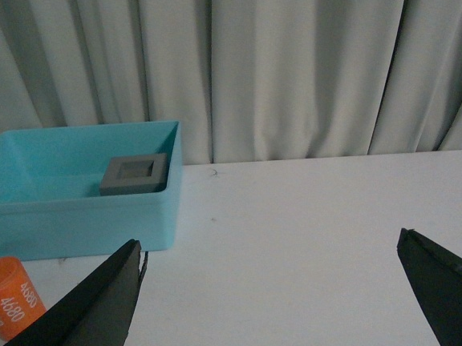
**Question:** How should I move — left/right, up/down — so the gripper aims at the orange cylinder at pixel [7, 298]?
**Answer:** 0.23 meters to the left, then 0.19 meters down

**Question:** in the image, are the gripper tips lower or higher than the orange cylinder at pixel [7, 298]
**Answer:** higher

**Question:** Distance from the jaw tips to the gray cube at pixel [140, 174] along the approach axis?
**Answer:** 0.33 meters

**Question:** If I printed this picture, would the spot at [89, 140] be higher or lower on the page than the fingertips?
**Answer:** higher

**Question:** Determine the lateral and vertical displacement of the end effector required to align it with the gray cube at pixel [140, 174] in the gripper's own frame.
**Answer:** 0.14 meters to the left, then 0.17 meters down

